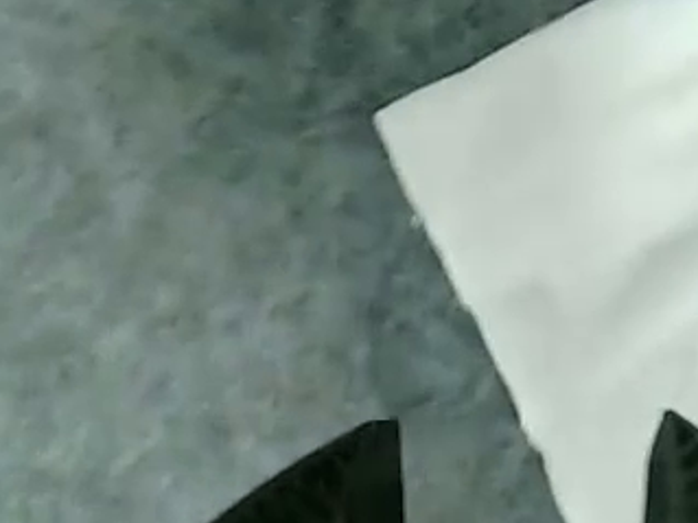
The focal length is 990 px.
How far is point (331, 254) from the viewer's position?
0.178 m

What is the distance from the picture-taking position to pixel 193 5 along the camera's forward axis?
0.174 m

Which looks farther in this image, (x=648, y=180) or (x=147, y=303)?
(x=147, y=303)

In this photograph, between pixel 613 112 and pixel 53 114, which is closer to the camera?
pixel 613 112

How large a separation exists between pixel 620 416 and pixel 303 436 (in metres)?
0.059

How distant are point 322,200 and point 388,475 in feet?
0.213

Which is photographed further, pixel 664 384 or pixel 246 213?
pixel 246 213

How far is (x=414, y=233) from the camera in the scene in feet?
0.570

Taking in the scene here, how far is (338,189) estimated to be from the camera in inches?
6.90

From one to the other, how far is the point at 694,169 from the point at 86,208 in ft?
0.353

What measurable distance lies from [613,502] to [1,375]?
0.383 ft

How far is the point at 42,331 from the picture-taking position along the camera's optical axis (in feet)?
0.629

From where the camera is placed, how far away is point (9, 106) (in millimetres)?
184

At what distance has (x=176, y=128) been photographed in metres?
0.179

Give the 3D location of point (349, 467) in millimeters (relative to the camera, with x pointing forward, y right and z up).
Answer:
(121, 0, -25)

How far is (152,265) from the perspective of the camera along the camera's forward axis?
0.185m

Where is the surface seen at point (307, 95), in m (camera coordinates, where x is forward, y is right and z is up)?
(0.173, -0.007, 0.029)

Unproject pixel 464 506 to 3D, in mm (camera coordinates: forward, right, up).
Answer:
(182, 22, -46)

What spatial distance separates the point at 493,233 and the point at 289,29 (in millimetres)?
49

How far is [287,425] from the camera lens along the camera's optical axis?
0.186 metres

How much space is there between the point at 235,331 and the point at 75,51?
0.185 ft
